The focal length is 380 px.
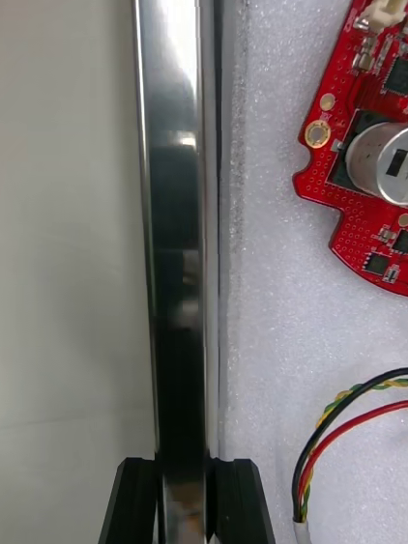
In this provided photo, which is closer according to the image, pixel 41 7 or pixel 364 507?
pixel 41 7

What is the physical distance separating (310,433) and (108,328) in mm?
82

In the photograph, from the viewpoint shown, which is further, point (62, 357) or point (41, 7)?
point (62, 357)

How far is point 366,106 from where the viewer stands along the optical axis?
0.356 ft

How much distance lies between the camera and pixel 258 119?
10.9 centimetres

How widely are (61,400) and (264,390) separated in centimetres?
7.0

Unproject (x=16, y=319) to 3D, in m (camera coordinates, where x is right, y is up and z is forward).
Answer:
(-0.060, -0.015, 0.119)

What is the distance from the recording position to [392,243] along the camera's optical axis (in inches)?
4.71

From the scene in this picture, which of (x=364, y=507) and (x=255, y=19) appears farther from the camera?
(x=364, y=507)

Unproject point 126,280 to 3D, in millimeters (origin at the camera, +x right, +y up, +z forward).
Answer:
(-24, -3, 118)

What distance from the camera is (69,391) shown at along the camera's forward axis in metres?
0.126

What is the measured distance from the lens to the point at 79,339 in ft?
0.395

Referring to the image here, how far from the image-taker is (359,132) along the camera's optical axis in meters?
0.110

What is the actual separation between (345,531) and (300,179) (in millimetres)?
140

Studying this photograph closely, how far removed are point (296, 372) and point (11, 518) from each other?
122 mm

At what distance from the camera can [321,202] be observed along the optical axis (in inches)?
4.53

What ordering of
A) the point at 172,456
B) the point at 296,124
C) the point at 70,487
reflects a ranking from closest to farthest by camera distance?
the point at 172,456, the point at 296,124, the point at 70,487

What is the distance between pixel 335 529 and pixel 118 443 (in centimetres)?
9.6

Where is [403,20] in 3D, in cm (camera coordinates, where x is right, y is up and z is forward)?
(5.2, 6.6, 10.3)

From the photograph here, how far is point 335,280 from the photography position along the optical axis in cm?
12.4

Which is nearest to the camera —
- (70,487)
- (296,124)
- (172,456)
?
(172,456)

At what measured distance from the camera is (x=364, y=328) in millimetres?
129
